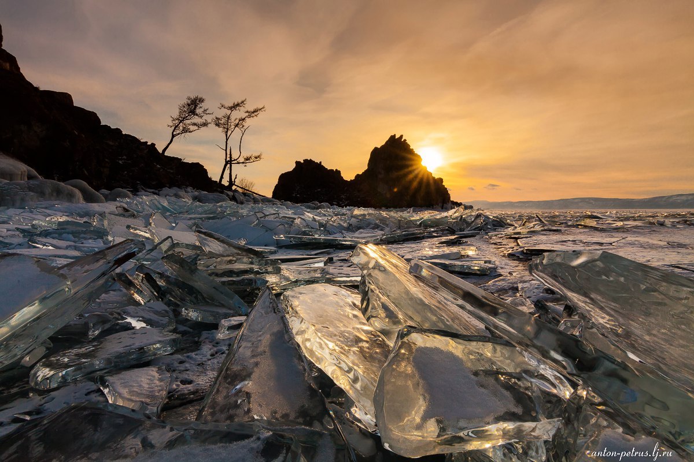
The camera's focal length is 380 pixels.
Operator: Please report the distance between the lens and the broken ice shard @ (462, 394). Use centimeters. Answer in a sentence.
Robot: The broken ice shard @ (462, 394) sits about 98 cm away.
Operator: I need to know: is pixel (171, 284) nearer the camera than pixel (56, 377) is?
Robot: No
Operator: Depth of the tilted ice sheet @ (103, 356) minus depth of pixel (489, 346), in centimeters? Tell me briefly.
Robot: By about 45 cm.
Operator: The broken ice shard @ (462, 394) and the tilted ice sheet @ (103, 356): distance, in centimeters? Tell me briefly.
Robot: About 138 cm, straight-line.
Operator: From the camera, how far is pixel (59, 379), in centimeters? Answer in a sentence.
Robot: I'd say 142 cm.
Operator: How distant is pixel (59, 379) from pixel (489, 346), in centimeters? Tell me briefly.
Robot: 152 cm or so.
